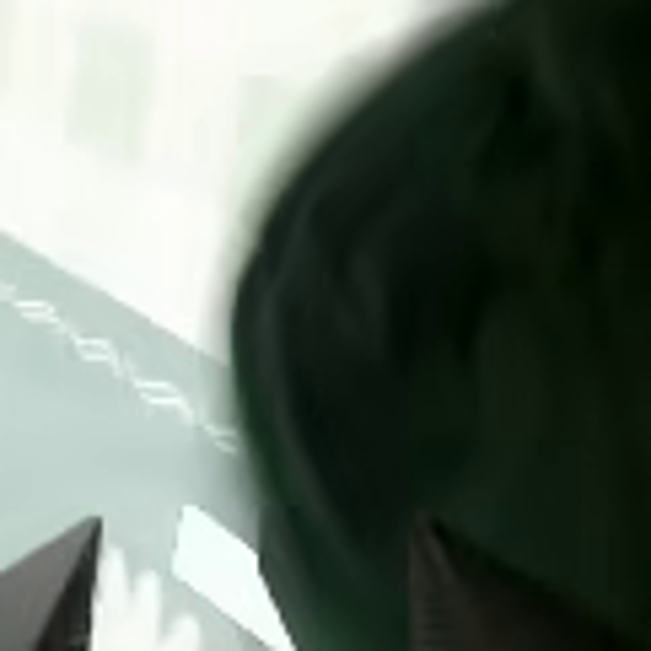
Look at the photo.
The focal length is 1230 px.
**camera to the spot at pixel (250, 546) distance pls
Measure in inches.**
13.7

**Could you estimate how far the spot at pixel (83, 454) is from the camera? Measure in inches.**
16.2

**Estimate the camera's range to the spot at pixel (29, 239). Measure in inches.**
16.8

**Report the depth value at the spot at pixel (94, 121). Measure in inches.**
15.4

**Please report the distance between the lens and the spot at pixel (121, 83). Measure in inches.**
14.9

